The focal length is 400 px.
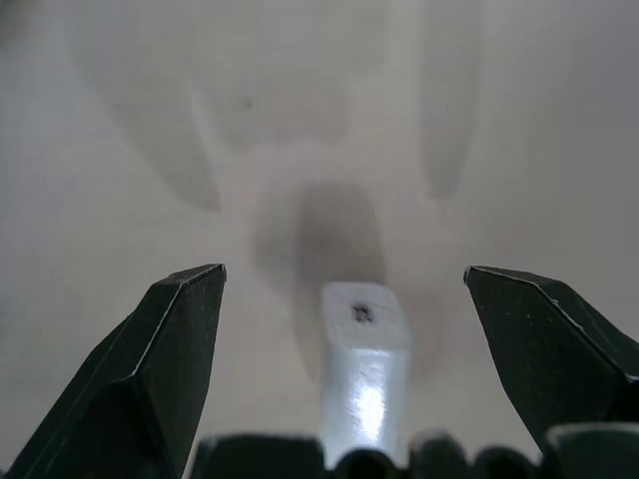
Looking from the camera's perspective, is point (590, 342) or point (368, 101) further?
point (368, 101)

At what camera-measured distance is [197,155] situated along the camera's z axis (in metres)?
0.118

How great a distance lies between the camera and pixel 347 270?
12.9 centimetres

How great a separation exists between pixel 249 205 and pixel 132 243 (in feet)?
0.132

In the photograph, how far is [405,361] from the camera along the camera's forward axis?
0.105 metres

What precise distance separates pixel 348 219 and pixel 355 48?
49 mm

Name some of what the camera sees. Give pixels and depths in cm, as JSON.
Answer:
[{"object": "charger", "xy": [365, 349], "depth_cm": 10.2}]

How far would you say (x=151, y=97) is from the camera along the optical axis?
0.368 ft

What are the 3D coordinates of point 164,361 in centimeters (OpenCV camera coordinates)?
(-2.5, 2.1, 6.6)

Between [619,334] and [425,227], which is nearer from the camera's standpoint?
[619,334]

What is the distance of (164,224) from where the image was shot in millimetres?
125

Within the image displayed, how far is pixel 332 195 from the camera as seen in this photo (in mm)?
122

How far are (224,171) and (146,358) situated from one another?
0.231 feet

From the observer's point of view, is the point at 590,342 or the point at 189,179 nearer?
the point at 590,342

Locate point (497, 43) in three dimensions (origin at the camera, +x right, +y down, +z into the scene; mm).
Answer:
(52, -56, 111)

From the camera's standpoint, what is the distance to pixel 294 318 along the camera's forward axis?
133 mm

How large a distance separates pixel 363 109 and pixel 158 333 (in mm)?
84

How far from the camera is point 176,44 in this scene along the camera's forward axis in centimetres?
10.8
